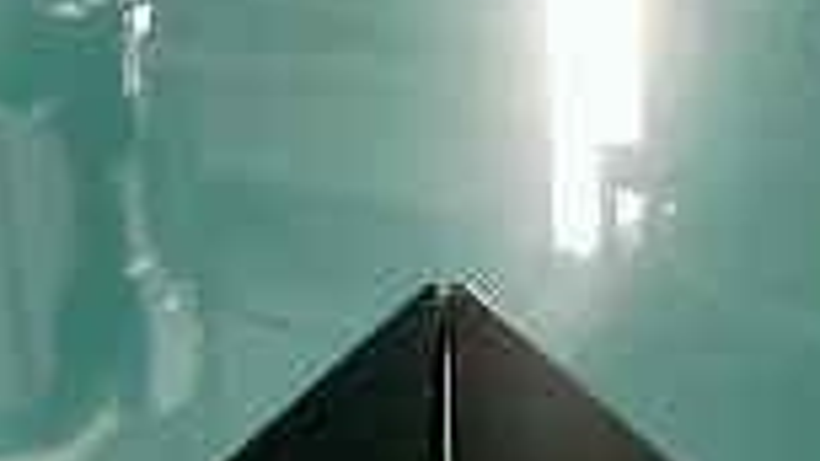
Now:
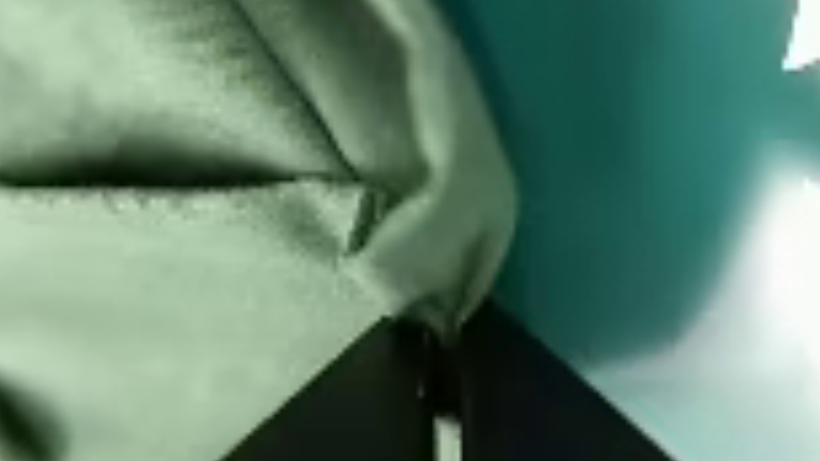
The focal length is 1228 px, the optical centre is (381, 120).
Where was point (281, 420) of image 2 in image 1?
on the gripper
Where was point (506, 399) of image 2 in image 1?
on the gripper
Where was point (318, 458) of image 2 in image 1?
on the gripper
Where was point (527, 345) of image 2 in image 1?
on the gripper
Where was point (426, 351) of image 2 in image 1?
on the gripper
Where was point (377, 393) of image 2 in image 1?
on the gripper
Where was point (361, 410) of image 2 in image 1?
on the gripper
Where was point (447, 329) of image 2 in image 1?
on the gripper
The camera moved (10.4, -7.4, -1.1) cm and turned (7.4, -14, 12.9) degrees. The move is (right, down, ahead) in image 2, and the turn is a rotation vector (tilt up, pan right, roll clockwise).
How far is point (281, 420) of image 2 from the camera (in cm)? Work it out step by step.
Match in image 1: it moves with the camera, so can't triangulate
Depth ≈ 12.1 cm
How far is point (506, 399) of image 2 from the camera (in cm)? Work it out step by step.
Match in image 1: it moves with the camera, so can't triangulate
Depth ≈ 12.7 cm
